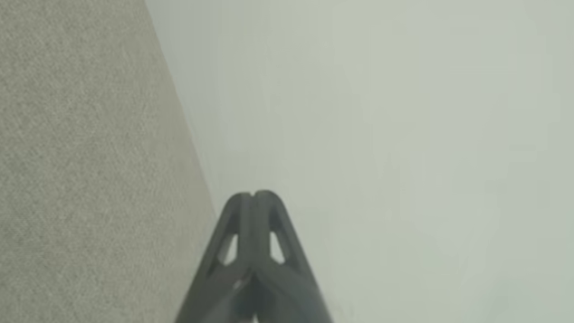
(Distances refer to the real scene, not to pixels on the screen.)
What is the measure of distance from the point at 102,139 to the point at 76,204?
4.4 centimetres

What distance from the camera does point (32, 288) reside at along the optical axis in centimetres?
18.6

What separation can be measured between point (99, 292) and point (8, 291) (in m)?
0.06

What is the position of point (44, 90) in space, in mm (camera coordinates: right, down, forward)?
(-115, -34, 206)

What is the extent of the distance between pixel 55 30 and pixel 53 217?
94 millimetres

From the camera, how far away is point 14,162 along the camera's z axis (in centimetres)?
18.3

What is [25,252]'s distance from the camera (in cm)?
18.5

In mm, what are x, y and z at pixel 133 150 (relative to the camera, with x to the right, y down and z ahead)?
(-99, -7, 282)

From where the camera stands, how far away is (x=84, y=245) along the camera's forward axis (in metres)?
0.22

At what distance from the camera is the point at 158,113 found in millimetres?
325

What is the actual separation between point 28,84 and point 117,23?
10.2 centimetres

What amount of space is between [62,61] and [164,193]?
0.12 meters

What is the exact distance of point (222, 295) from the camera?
7.5 centimetres

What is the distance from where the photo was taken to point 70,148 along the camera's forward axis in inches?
8.62

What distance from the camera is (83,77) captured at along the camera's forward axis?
238mm

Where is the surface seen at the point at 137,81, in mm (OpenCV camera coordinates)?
(-102, -55, 299)

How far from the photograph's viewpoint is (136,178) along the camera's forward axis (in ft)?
0.92
